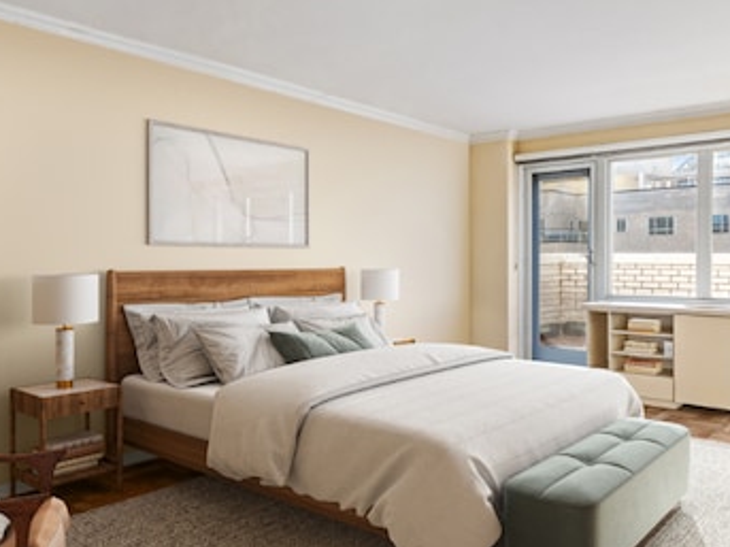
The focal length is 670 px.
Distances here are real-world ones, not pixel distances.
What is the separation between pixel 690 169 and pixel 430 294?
2.63 meters

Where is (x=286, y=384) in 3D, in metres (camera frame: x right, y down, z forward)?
(-0.36, 0.53, 3.30)

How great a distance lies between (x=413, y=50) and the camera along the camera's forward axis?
162 inches

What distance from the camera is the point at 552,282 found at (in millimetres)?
6639

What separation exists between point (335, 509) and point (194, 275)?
214cm

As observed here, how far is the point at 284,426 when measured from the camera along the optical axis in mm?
3060

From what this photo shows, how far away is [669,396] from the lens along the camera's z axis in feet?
17.4

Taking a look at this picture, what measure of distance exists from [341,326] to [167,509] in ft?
4.95

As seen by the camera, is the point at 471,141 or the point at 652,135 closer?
the point at 652,135

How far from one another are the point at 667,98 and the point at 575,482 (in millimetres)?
3795

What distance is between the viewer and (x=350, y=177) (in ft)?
18.4

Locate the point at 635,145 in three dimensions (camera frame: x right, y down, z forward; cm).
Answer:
(246, -116, 579)

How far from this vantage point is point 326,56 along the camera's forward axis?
4302mm

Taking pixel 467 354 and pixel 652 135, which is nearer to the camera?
pixel 467 354

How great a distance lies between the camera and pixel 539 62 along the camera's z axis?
4257mm

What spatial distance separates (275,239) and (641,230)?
3332 millimetres

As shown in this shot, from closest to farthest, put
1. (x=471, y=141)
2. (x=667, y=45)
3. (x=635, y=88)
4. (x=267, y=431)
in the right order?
(x=267, y=431)
(x=667, y=45)
(x=635, y=88)
(x=471, y=141)

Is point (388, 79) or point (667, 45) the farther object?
point (388, 79)

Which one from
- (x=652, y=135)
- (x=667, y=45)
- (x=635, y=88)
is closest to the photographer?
(x=667, y=45)

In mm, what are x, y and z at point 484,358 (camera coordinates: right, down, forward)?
(754, 530, 4121)

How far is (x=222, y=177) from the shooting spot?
471cm

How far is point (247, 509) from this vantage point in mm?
3460

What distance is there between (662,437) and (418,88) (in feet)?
10.3
